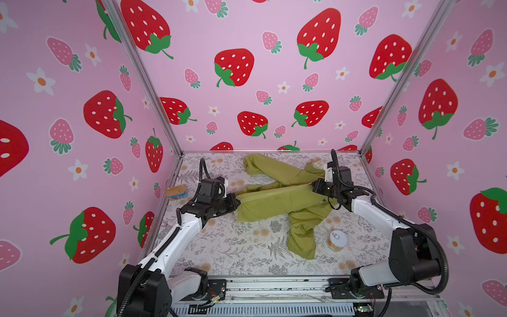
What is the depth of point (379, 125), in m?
1.087
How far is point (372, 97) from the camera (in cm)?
99.9
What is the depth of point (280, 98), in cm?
99.8
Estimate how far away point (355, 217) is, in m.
0.958
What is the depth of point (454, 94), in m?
0.680
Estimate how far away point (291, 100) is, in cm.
101.4
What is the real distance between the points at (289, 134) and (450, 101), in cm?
70.4
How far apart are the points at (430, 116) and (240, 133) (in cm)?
89.9
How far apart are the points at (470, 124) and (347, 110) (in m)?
0.512
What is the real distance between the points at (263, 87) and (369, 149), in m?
0.784
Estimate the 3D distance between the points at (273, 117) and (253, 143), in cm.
22.5
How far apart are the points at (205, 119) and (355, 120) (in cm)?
85.9
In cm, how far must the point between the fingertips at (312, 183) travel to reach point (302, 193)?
6.6
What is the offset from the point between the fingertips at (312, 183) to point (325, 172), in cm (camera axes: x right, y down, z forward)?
3.5, -5.5, -8.3
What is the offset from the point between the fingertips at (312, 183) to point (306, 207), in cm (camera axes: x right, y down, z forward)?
-2.8, 11.3, 1.0
